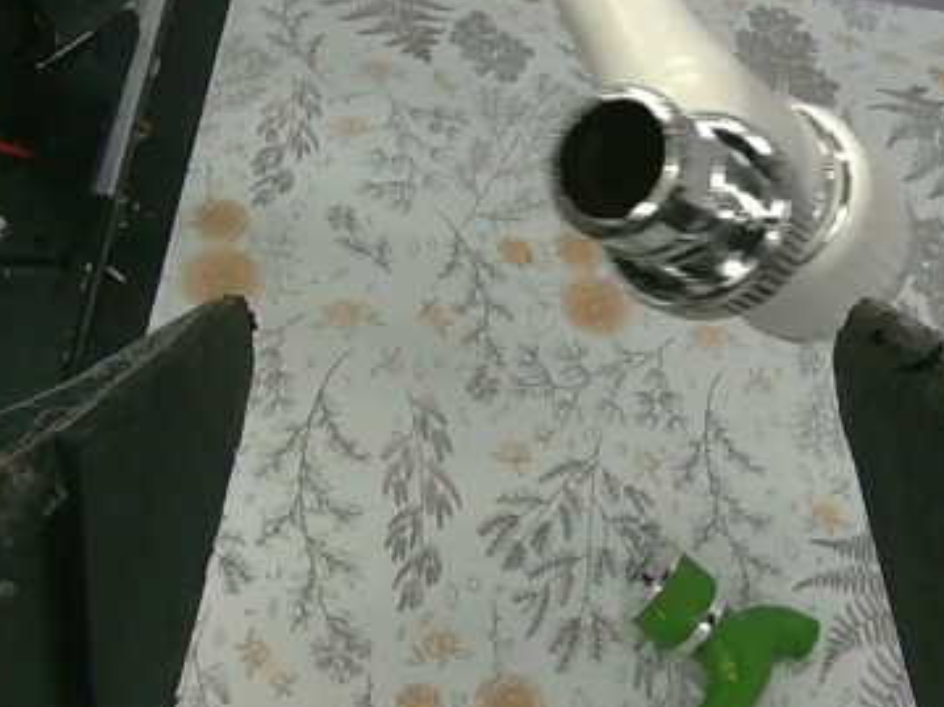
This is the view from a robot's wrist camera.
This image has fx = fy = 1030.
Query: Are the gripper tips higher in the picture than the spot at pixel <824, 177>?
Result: no
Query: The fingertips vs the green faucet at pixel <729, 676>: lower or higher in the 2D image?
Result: higher
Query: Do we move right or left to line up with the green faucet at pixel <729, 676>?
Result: right
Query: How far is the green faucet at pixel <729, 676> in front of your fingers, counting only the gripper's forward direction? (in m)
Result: 0.037
